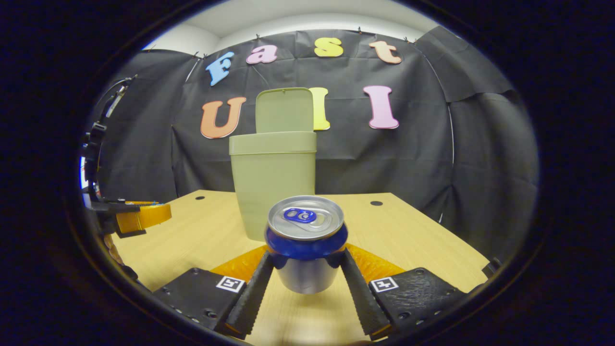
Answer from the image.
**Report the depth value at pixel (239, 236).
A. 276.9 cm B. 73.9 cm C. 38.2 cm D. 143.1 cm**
C. 38.2 cm

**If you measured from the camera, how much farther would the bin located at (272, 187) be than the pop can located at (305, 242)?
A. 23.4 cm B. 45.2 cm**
A. 23.4 cm

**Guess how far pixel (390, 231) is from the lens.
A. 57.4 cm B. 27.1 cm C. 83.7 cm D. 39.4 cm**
D. 39.4 cm

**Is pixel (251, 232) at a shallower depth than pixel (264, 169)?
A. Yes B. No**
B. No

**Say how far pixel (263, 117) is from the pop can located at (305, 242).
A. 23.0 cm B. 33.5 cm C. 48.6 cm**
C. 48.6 cm

